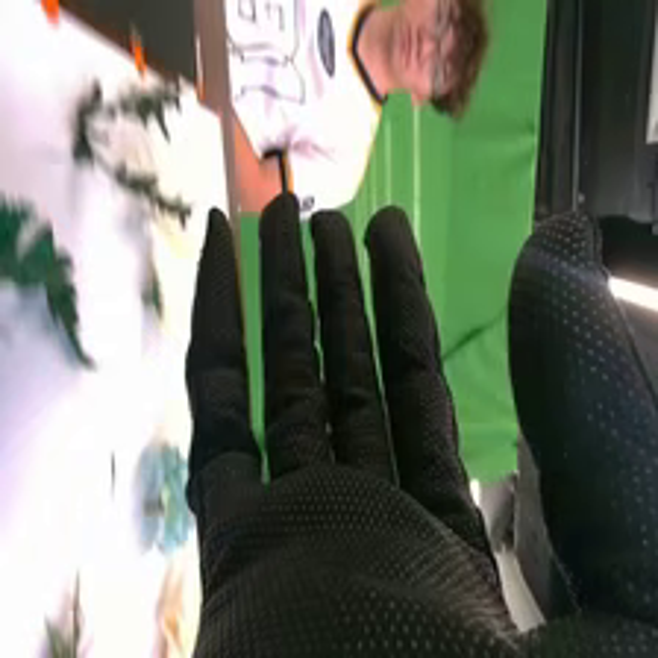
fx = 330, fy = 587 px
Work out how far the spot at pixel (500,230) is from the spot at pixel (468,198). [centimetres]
14.9
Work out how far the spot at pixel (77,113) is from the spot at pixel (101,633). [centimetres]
16.4
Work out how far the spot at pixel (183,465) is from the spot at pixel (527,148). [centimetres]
136.8
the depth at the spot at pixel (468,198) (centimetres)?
126.6
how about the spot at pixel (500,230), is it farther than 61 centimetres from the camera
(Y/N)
Y.
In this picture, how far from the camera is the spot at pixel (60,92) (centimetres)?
17.3
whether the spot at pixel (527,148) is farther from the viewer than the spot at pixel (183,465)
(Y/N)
Y.
